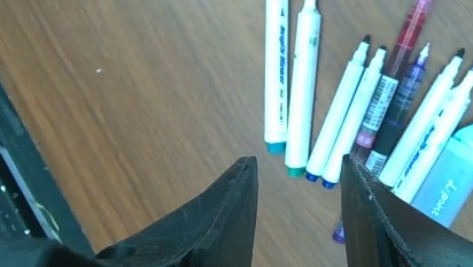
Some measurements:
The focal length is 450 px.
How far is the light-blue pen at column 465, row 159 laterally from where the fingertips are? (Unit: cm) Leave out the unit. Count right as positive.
8.6
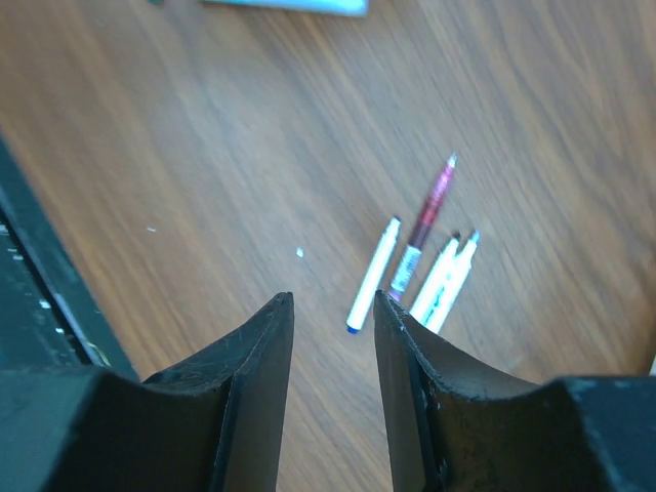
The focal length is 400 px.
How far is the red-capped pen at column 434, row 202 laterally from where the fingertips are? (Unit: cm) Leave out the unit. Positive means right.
6.4
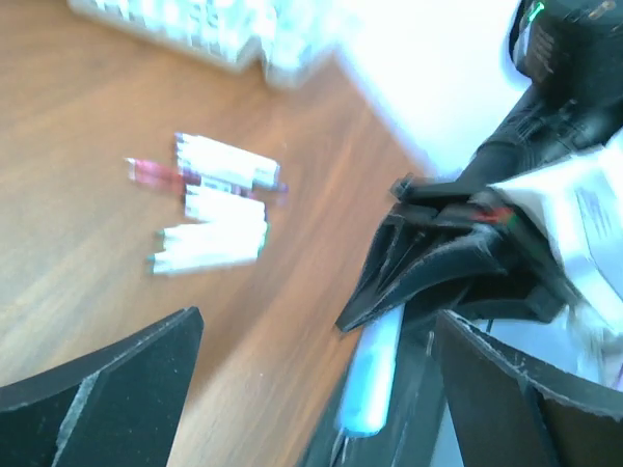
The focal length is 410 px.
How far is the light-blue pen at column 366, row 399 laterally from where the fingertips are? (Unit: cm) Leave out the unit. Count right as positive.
2.2
